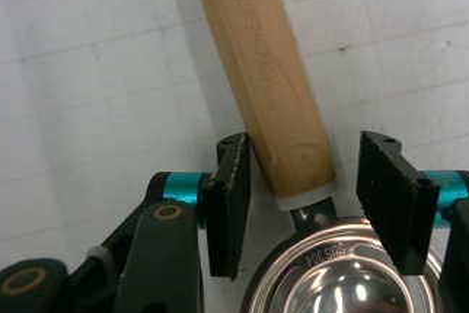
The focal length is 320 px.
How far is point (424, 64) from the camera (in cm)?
11.1
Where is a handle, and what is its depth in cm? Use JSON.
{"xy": [241, 0], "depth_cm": 9.2}
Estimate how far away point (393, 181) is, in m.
0.07
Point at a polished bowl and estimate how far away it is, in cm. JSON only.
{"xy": [326, 277], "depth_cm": 10.6}
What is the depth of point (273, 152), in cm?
9.5
